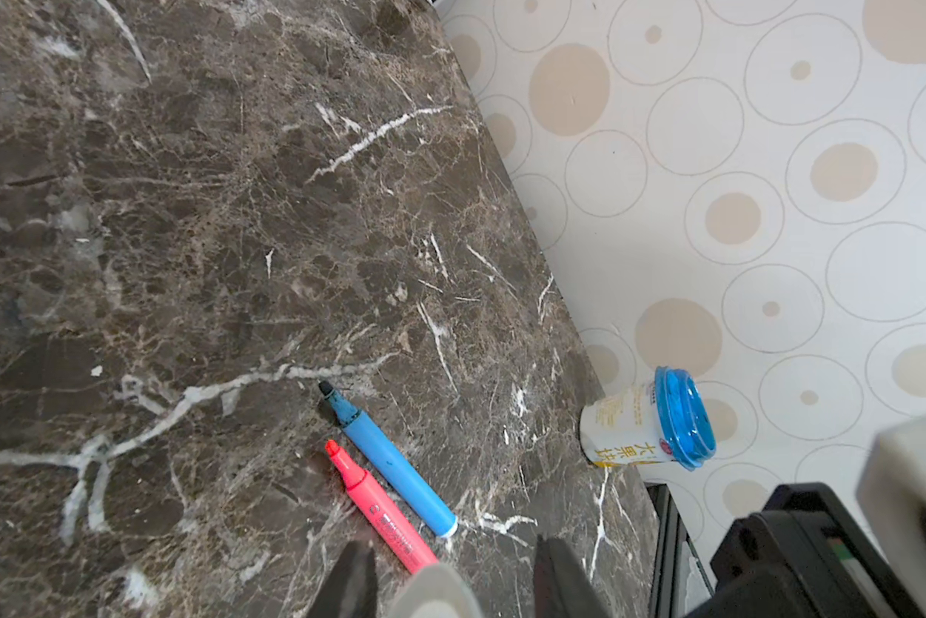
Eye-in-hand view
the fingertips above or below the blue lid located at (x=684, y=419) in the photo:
Below.
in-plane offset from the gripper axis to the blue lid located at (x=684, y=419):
Right: 218 mm / down: 229 mm.
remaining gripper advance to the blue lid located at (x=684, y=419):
302 mm.
